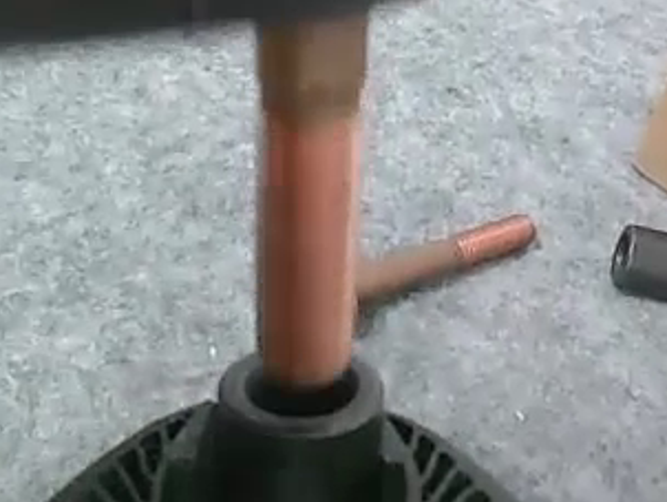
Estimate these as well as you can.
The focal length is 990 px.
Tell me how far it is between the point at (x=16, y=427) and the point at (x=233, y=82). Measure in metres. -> 0.135 metres
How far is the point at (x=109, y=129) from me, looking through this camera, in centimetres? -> 30.2 centimetres
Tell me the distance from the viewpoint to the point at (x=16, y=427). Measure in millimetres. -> 236 millimetres
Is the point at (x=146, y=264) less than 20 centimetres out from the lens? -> no
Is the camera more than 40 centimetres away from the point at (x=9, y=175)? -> no
